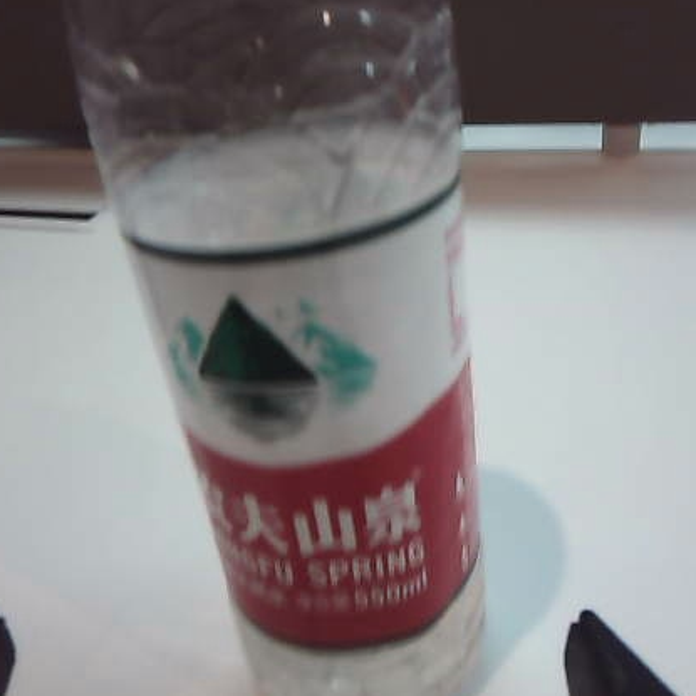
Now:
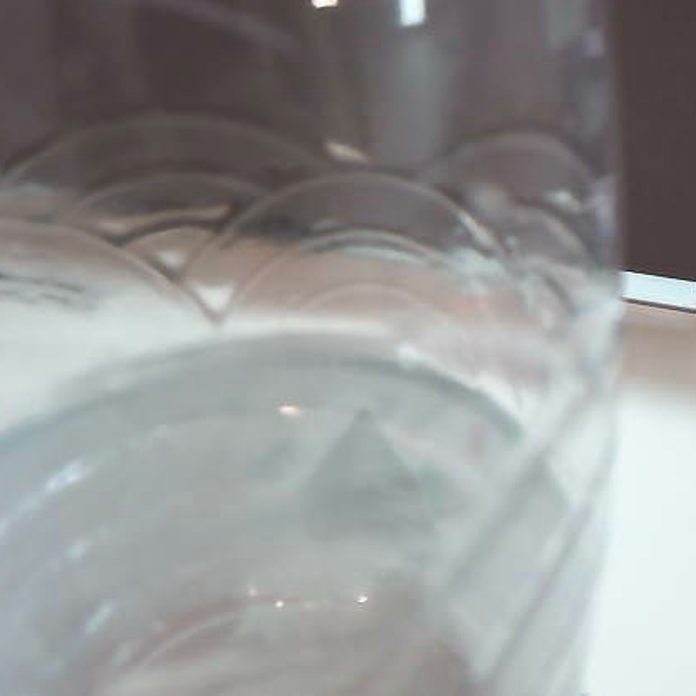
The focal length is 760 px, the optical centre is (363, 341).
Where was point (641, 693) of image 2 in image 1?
[552, 397]
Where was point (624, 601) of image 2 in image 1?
[541, 350]
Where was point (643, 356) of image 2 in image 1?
[557, 193]
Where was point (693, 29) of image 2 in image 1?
out of view
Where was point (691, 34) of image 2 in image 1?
out of view
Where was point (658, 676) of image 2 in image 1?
[564, 387]
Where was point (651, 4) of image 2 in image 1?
out of view
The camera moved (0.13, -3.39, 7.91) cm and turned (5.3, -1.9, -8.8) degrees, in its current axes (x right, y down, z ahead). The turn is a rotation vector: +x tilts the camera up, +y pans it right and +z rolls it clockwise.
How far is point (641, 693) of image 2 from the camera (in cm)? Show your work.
Same point in image 1: (552, 397)
Lens distortion: small
Corrected for the turn = (552, 397) rotated by (-5.3, 1.9, 8.8) degrees = (565, 500)
Parallax in y = 500 - 693 = -193 px
Pixels from centre = 500 - 341 = 159 px
Depth = (focal length * move down - pixels from centre * move ahead) / parallax = (760 * (-3.39) - 159 * 7.91) / (-193) = (-2576.4 - 1257.69) / (-193) = -3834.09 / (-193) = 19.9 cm
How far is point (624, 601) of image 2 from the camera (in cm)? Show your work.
Same point in image 1: (541, 350)
Lens distortion: small
Corrected for the turn = (541, 350) rotated by (-5.3, 1.9, 8.8) degrees = (560, 450)
Parallax in y = 450 - 601 = -151 px
Pixels from centre = 450 - 341 = 109 px
Depth = (focal length * move down - pixels from centre * move ahead) / parallax = (760 * (-3.39) - 109 * 7.91) / (-151) = (-2576.4 - 862.19) / (-151) = -3438.59 / (-151) = 22.8 cm
